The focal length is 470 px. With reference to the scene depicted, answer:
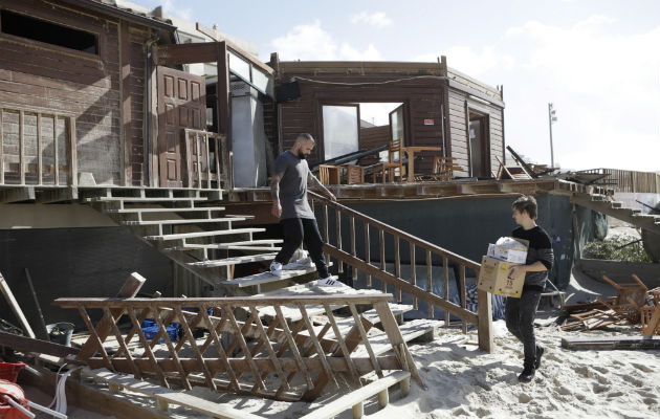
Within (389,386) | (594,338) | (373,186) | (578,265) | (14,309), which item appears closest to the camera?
(389,386)

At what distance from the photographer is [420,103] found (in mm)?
11938

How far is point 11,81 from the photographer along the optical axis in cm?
722

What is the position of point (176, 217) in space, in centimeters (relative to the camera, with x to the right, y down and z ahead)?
(-250, 13, 765)

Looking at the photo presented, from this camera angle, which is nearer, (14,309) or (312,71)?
(14,309)

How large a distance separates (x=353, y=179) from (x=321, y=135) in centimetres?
214

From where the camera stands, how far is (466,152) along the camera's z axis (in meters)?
12.8

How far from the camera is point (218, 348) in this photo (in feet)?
13.1

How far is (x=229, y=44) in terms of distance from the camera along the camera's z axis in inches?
364

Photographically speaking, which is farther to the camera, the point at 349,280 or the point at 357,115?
the point at 357,115

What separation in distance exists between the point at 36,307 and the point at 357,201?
6074 mm

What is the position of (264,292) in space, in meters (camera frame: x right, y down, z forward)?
(-0.75, 0.95, 5.37)

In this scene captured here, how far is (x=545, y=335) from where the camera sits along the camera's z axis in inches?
238

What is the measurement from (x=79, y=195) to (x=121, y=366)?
112 inches

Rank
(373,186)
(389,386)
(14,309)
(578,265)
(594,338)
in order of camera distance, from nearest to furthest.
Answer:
(389,386) → (594,338) → (14,309) → (373,186) → (578,265)

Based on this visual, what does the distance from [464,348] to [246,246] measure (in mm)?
3270

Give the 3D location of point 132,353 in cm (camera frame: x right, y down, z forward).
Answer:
(-262, 191, 623)

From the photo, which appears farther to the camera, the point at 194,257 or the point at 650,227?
the point at 650,227

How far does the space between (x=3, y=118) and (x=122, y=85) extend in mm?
2011

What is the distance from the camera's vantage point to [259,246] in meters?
7.04

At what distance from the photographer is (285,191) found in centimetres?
523

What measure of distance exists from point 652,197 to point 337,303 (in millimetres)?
23722

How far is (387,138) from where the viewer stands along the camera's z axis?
1474cm
